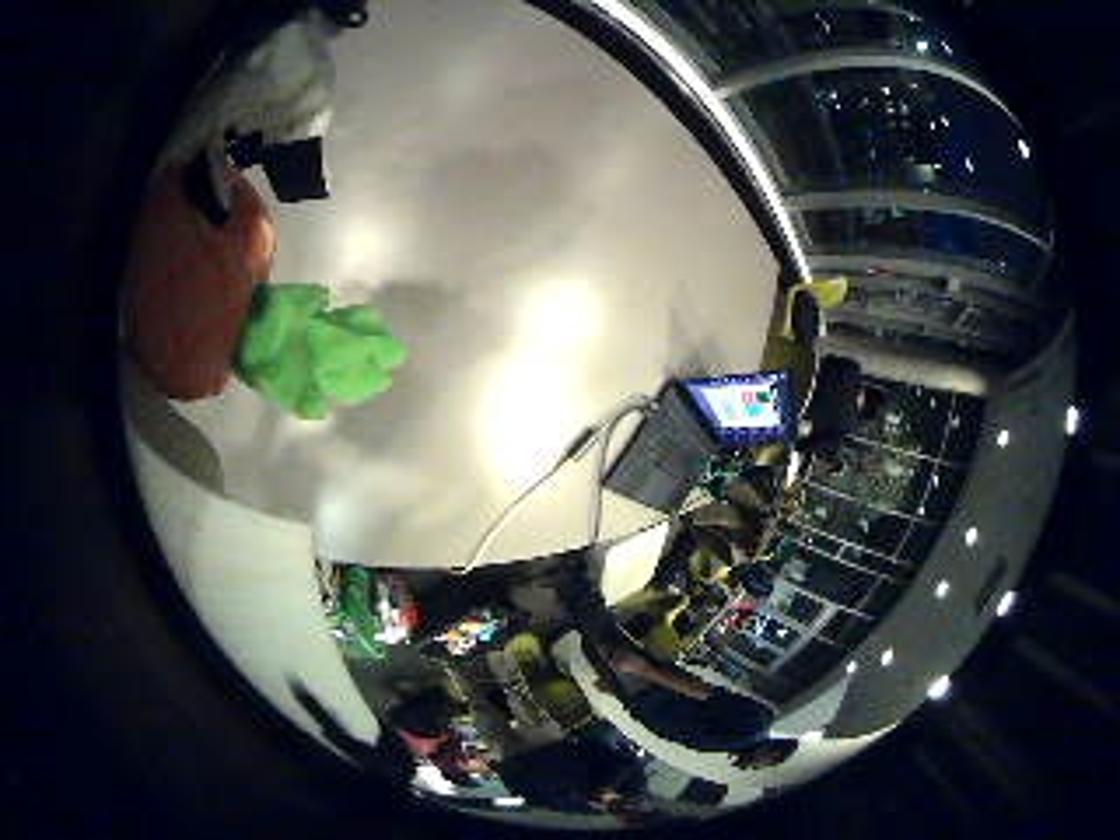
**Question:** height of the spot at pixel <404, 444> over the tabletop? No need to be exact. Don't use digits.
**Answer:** Zero millimetres

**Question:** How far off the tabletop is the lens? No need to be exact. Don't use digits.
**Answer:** Three hundred twenty-eight millimetres

